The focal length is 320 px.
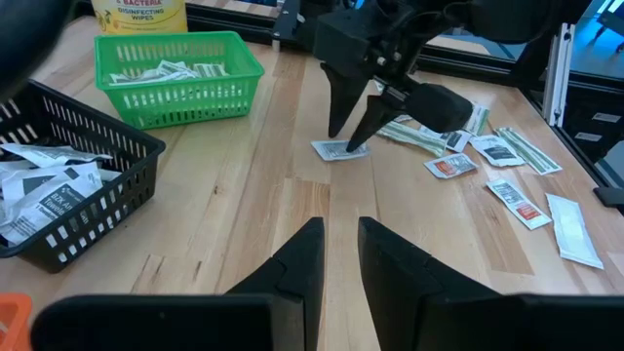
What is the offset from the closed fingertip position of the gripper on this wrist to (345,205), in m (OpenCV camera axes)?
(0.019, 0.006, 0.183)

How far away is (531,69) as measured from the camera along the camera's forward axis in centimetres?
51.4

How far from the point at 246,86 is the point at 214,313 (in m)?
0.327

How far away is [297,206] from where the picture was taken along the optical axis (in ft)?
0.931

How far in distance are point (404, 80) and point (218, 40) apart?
0.247 metres

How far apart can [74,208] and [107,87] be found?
138 millimetres

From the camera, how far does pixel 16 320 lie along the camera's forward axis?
13.9 cm

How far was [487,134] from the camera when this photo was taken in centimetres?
41.9

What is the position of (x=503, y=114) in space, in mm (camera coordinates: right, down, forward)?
(280, -95, 463)

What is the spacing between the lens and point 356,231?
27.3 cm

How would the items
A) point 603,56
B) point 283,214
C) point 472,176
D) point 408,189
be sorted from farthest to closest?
point 603,56, point 472,176, point 408,189, point 283,214

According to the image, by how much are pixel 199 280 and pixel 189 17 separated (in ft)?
1.522

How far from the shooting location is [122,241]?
23.5 centimetres

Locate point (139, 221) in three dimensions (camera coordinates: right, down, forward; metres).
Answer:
(-0.138, 0.034, 0.249)

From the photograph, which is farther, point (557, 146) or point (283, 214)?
point (557, 146)

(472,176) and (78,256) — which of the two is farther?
(472,176)

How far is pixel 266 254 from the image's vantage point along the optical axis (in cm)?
24.4

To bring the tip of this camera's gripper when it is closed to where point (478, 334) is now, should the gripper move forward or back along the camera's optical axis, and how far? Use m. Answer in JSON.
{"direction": "back", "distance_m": 0.067}

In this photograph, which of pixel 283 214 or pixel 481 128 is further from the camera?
pixel 481 128

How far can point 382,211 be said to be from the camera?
295 millimetres

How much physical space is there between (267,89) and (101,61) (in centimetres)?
18.5

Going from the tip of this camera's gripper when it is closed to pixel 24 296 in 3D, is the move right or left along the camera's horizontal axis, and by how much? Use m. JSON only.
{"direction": "left", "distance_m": 0.144}

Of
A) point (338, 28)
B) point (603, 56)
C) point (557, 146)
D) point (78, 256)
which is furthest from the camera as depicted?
point (603, 56)

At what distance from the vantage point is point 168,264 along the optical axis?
0.227 metres

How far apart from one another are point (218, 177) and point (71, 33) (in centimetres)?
37.2

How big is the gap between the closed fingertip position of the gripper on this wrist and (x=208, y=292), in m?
0.148

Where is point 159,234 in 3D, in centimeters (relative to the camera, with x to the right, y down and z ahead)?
(-12.0, 4.3, 24.4)
